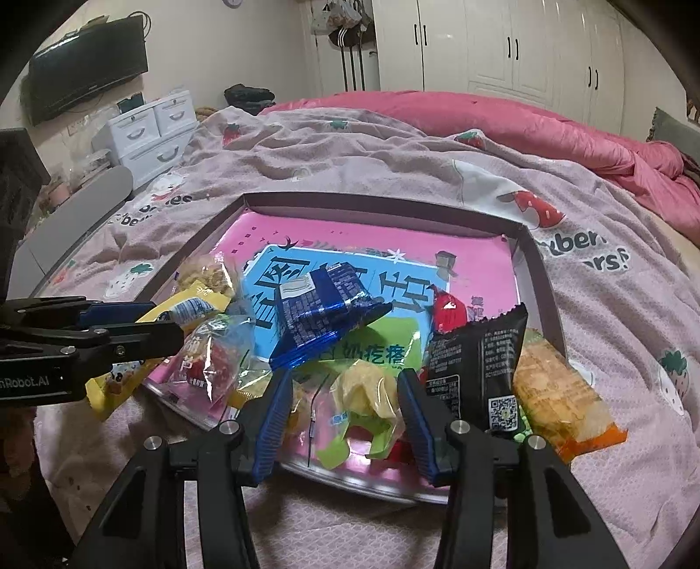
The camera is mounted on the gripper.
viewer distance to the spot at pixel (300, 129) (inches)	18.0
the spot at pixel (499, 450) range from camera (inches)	2.6
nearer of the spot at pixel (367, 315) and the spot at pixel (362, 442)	spot at pixel (362, 442)
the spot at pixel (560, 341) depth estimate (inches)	4.8
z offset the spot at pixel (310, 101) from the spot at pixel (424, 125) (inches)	10.0
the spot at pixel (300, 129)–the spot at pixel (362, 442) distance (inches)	21.9
